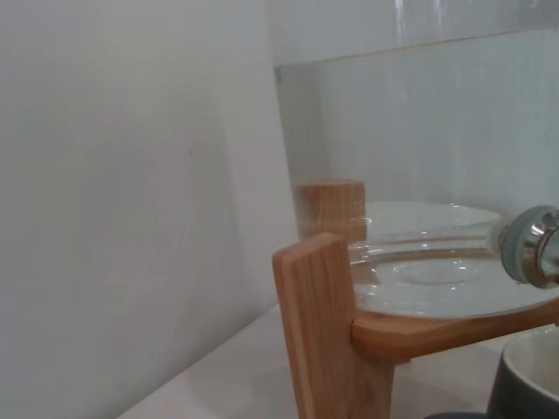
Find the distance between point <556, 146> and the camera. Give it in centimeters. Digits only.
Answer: 21.0
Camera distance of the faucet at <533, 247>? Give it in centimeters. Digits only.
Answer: 20.7
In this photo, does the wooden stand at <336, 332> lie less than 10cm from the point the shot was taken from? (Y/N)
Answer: N
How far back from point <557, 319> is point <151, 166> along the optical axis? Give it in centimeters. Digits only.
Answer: 15.4
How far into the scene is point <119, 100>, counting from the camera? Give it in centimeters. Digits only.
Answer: 35.9
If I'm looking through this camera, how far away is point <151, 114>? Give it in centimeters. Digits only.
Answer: 38.0
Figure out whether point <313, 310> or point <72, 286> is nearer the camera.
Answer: point <313, 310>
